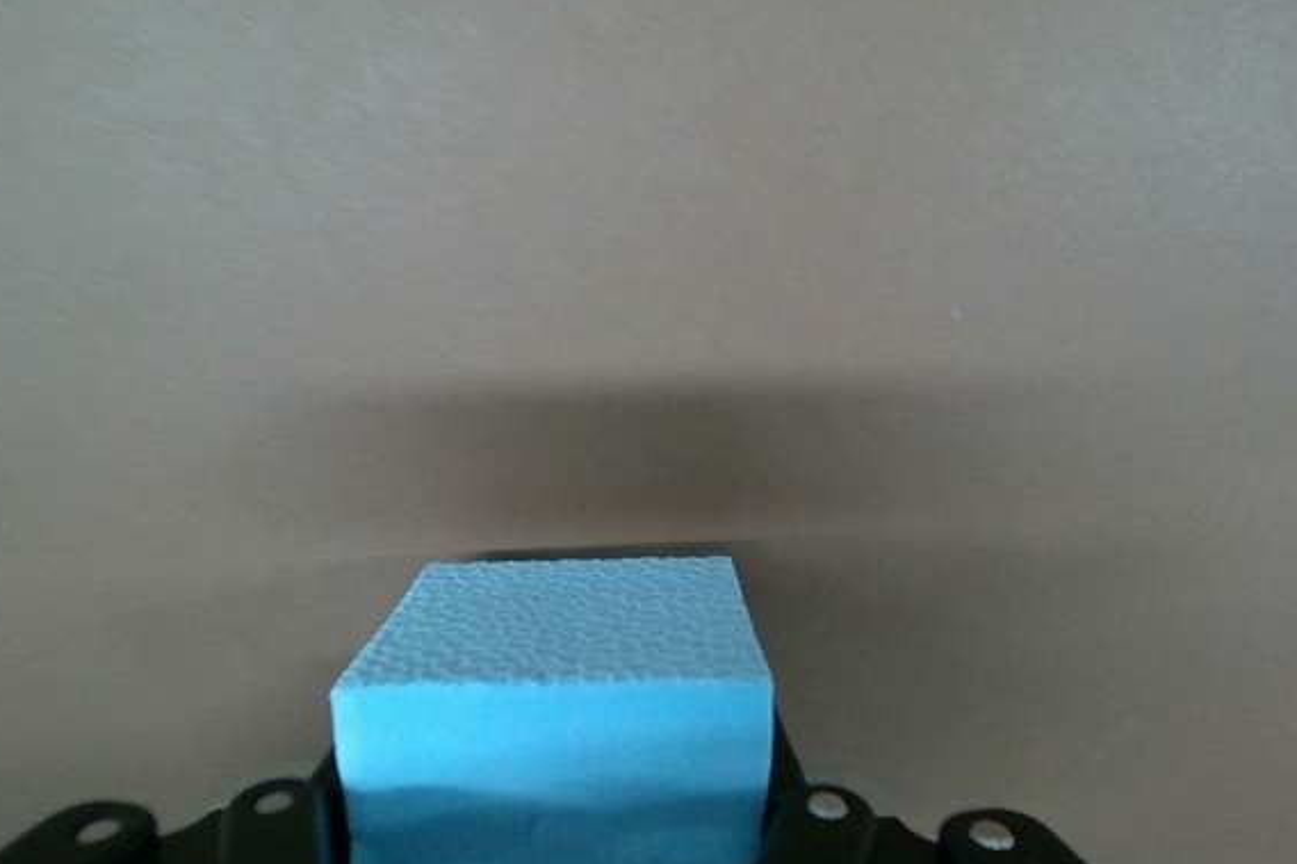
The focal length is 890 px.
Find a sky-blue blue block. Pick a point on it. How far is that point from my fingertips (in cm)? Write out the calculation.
Where the fingertips would meet: at (573, 720), depth ≈ 16.4 cm
Sky-blue blue block: at (555, 728), depth ≈ 12.2 cm
Ahead = object depth - fingertip depth = 12.2 - 16.4 = -4.2 cm
Right of the fingertips ≈ 0.0 cm
Down from the fingertips ≈ -1.5 cm
Distance = √(ahead² + right² + down²) = √((-4.2)² + 0.0² + (-1.5)²) = 4.5 cm
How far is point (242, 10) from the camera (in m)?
0.17
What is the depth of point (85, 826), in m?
0.10
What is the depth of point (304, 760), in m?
0.20
